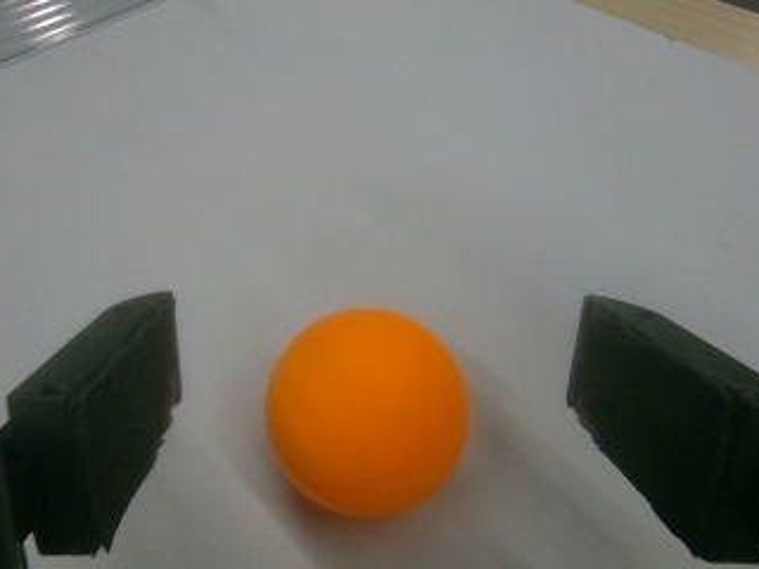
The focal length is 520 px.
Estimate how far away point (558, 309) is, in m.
0.144
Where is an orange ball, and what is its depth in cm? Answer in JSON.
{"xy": [368, 411], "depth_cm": 9.0}
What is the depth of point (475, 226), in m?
0.163
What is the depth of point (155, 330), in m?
0.070
